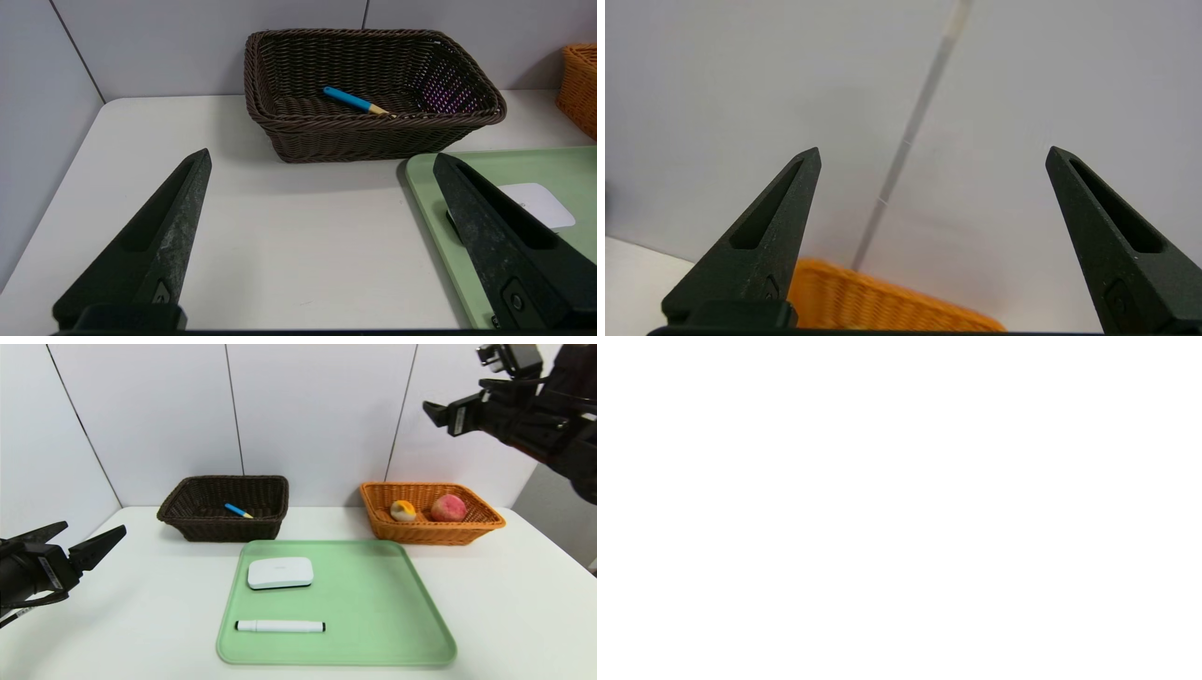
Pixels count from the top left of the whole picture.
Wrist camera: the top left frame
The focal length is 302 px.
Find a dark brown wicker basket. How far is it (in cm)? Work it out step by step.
Position in the image: (373, 135)
Endpoints: (245, 97), (498, 90)
Size in the image = √((498 - 245)² + (97 - 90)²) = 253 px
Actual size ≈ 29.6 cm
Distance = focal length × actual size / size in the image = 302 × 29.6 / 253 = 35.3 cm
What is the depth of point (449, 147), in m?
0.434
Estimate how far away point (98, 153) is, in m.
0.399
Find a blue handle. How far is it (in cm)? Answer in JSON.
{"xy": [356, 101], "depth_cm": 44.8}
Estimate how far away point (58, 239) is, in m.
0.314
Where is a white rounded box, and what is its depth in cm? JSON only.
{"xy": [541, 202], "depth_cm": 33.0}
